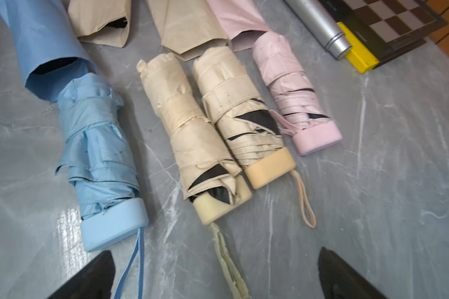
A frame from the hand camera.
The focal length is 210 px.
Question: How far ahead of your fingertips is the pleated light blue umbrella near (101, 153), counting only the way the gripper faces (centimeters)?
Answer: 9.9

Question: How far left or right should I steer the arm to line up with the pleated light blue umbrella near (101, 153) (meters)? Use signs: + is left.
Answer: +0.105

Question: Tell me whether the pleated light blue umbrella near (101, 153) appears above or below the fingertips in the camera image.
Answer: above

